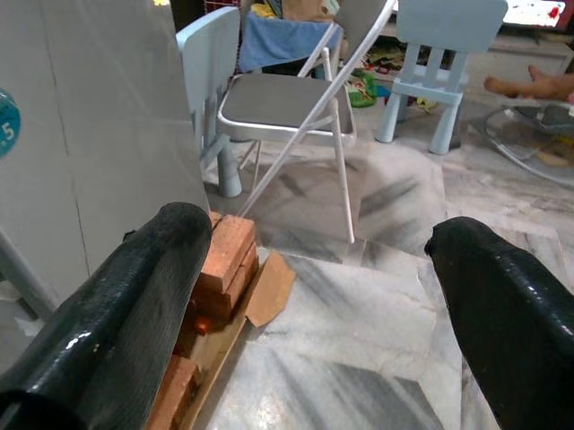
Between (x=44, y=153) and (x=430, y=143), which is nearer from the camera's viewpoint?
(x=44, y=153)

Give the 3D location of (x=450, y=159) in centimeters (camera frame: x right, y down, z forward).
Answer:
(68.6, -22.1, 151.7)

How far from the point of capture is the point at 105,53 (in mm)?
461

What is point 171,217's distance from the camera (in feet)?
0.30

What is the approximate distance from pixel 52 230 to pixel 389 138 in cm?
141.4

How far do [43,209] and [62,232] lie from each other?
1.61 inches

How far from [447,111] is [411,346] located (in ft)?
3.20

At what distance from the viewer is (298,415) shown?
77.7 cm

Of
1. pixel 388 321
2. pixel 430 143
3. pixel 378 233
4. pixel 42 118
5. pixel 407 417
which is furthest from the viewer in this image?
pixel 430 143

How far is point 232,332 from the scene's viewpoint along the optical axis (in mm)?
847

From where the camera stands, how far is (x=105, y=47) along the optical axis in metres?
0.46

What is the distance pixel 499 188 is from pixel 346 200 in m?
0.73

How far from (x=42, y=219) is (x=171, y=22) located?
411 millimetres

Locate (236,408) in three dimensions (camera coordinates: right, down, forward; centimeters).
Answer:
(-10.9, 42.5, 78.3)

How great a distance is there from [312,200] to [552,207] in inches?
34.21

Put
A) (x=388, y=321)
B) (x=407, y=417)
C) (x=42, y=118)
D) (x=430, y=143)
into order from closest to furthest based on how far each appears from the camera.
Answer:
(x=42, y=118) → (x=407, y=417) → (x=388, y=321) → (x=430, y=143)

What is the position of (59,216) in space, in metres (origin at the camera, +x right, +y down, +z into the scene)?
(-0.263, 0.005, 0.420)

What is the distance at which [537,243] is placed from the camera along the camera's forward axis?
1166 millimetres

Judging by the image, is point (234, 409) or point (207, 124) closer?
point (234, 409)

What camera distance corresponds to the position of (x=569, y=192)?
137.5 centimetres

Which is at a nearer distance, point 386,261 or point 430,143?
point 386,261

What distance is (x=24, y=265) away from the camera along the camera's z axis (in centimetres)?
38.3

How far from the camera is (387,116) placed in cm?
154.1
